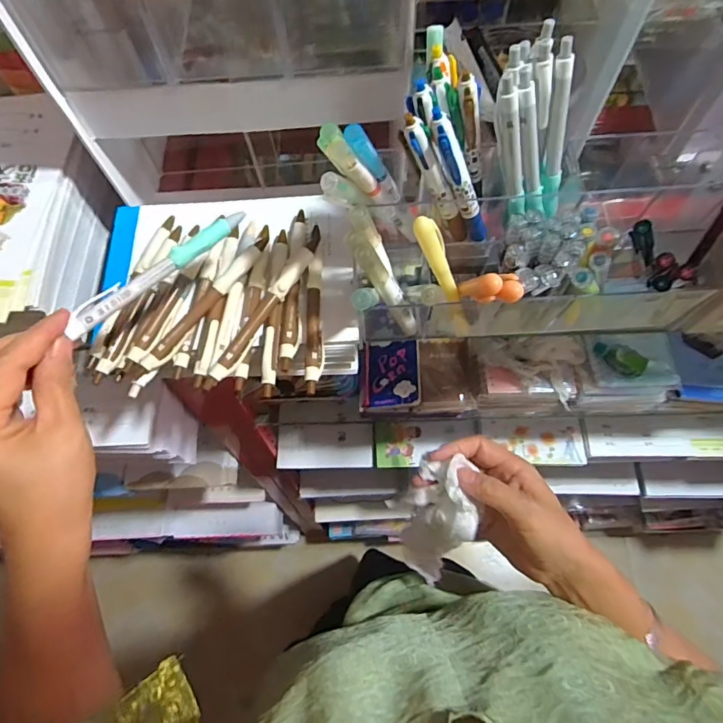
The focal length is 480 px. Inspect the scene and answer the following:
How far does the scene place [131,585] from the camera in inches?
48.17

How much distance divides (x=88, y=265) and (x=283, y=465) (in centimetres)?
39.2

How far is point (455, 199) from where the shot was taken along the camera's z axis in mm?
326

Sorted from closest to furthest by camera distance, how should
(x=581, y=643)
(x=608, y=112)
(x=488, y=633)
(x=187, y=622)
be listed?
(x=581, y=643) → (x=488, y=633) → (x=608, y=112) → (x=187, y=622)

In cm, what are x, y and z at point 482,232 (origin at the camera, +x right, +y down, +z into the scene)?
(9.2, -9.8, 36.0)

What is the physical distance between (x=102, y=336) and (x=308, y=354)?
158 millimetres

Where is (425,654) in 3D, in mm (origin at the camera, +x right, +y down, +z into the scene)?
(43, 195, 318)

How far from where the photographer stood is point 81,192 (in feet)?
1.367

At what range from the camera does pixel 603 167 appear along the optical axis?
556mm

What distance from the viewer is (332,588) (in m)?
1.302

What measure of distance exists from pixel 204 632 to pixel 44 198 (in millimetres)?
1232

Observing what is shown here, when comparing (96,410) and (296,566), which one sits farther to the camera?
(296,566)

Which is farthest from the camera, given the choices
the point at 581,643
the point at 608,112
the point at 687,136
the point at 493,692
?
the point at 608,112

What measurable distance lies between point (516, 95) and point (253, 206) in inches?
9.26

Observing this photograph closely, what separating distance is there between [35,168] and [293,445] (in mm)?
465

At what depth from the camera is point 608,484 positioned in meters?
0.860

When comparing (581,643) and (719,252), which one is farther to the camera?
(719,252)

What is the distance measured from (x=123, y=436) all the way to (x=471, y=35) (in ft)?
1.534

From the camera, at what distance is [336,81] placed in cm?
33.4

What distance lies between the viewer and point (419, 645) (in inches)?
13.01

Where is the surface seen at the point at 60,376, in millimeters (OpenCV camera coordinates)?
(-174, 9, 276)

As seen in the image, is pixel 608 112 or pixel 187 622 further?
pixel 187 622

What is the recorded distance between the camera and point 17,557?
0.259 m
